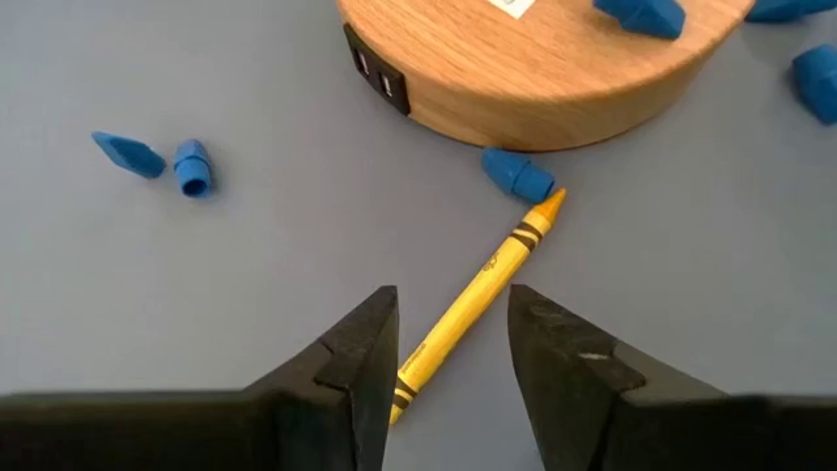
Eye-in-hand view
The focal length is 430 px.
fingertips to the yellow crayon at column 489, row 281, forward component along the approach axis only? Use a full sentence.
The fingertips would come level with the yellow crayon at column 489, row 281 after a forward move of 0.025m.
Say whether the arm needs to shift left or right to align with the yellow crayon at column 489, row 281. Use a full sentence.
The yellow crayon at column 489, row 281 lies to the gripper's right.
